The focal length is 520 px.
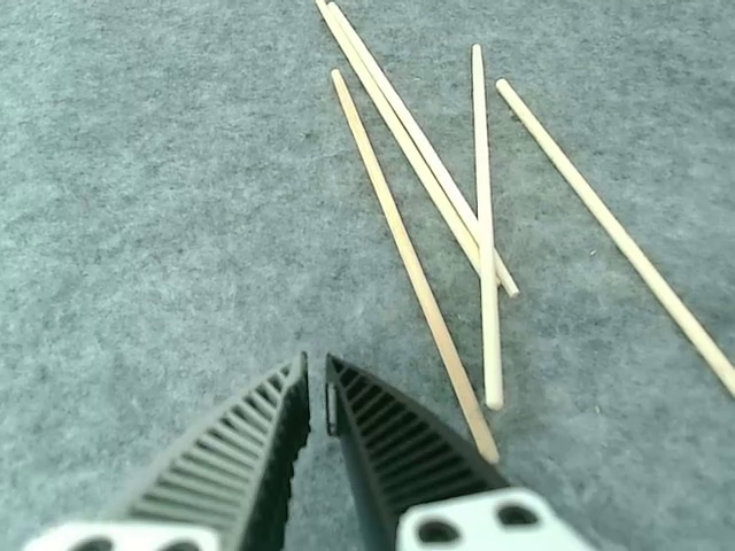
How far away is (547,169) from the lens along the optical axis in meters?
0.232

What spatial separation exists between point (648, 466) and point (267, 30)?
263 mm

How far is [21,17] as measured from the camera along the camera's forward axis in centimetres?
27.6

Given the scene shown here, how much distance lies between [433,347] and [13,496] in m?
0.143

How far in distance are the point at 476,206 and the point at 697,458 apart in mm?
120

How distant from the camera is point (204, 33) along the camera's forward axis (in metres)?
0.273

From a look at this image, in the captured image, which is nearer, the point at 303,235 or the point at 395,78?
the point at 303,235

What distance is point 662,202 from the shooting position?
22.4cm

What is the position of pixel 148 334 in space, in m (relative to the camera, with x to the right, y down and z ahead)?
(-0.078, 0.021, 0.187)

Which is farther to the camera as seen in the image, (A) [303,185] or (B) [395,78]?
(B) [395,78]

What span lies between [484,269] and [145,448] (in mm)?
135

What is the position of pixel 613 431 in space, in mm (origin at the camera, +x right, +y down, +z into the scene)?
(83, 52, 175)

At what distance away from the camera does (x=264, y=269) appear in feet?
0.664

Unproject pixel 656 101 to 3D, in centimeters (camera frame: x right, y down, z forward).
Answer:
(14.3, -8.6, 25.6)

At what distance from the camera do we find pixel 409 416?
0.104 m

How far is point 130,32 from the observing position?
0.272 m

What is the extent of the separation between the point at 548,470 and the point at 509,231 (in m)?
0.094

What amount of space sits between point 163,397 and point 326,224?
0.090 m

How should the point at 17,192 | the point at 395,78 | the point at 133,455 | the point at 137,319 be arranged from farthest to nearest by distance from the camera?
the point at 395,78
the point at 17,192
the point at 137,319
the point at 133,455

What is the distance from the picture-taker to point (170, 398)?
0.176m

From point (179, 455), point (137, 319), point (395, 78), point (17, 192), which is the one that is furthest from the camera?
point (395, 78)

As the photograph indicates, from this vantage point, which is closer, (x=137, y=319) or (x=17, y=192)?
(x=137, y=319)

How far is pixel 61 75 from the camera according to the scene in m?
0.254
